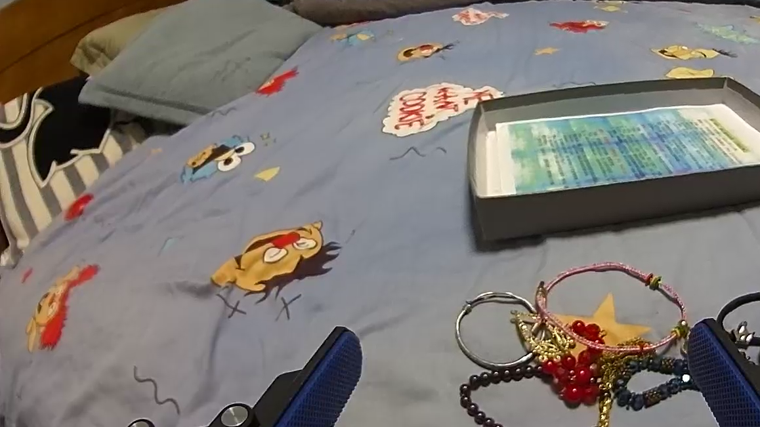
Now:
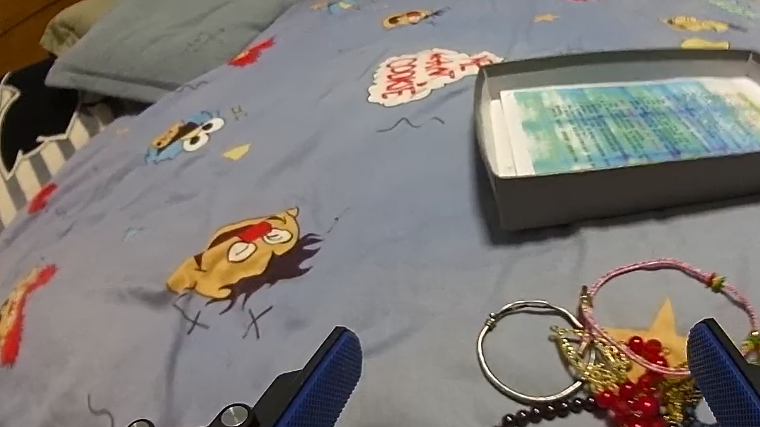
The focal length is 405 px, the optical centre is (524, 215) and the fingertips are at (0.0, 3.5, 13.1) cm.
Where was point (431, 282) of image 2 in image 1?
[425, 281]
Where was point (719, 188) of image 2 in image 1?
[675, 204]
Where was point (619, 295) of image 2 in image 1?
[570, 290]
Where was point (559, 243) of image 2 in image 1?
[529, 250]
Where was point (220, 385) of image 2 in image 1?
[253, 361]
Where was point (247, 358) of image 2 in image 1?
[277, 339]
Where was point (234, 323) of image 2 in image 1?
[268, 310]
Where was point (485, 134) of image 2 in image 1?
[476, 161]
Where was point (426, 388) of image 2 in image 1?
[414, 356]
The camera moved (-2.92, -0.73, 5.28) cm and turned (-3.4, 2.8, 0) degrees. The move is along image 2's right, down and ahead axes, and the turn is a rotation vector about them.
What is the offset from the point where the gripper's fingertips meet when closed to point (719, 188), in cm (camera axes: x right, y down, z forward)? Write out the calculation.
In image 1: (675, 204)
Lens distortion: too large to triangulate
Depth ≈ 22.4 cm
Right of the camera ≈ 11.8 cm
Down from the camera ≈ -1.6 cm
From the fingertips = (right, down, depth) - fingertips = (11.8, -1.6, 22.4) - (0.0, 3.5, 13.1) = (11.8, -5.1, 9.3) cm
Would closing now pinch that exact spot? no
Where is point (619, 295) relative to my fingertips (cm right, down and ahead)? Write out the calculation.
In image 1: (570, 290)
Lens distortion: small
Without the rotation = (570, 290) rotated by (3.4, -2.8, 0) degrees = (550, 265)
Shift in x = 550 - 619 = -69 px
Pixels from centre = 550 - 524 = 26 px
Depth = (focal length · move right - pixels from centre · move ahead) / shift = (405 · (-2.92) - 26 · 5.28) / (-69) = (-1182.6 - 137.28) / (-69) = -1319.88 / (-69) = 19.1 cm
Right of the camera ≈ 4.6 cm
Down from the camera ≈ 3.9 cm
From the fingertips = (right, down, depth) - fingertips = (4.6, 3.9, 19.1) - (0.0, 3.5, 13.1) = (4.6, 0.4, 6.0) cm
Would closing now pinch that exact spot? no
